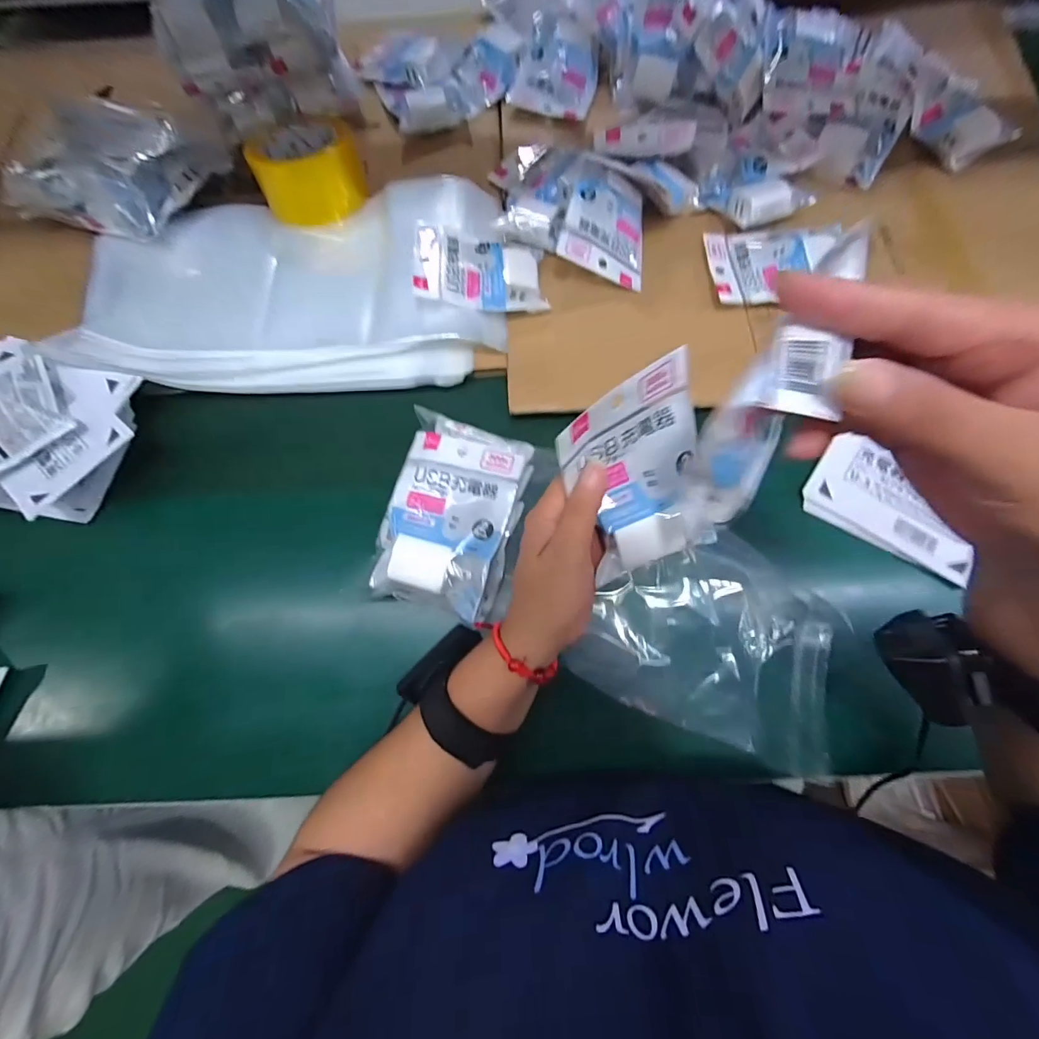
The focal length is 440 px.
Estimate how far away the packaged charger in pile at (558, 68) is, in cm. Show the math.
Endpoints: (573, 20), (541, 116)
Physical span ≈ 12.4 cm
Apparent span = √((573 - 541)² + (116 - 20)²) = 101 px
Depth = focal length × physical span / apparent span = 440 × 12.4 / 101 = 54.0 cm
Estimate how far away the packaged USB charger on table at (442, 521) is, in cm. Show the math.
Endpoints: (475, 428), (420, 600)
Physical span ≈ 14.6 cm
Apparent span = √((475 - 420)² + (600 - 428)²) = 181 px
Depth = focal length × physical span / apparent span = 440 × 14.6 / 181 = 35.5 cm
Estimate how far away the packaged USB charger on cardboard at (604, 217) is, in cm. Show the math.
Endpoints: (599, 164), (599, 277)
Physical span ≈ 11.7 cm
Apparent span = 277 - 164 = 113 px
Depth = focal length × physical span / apparent span = 440 × 11.7 / 113 = 45.6 cm
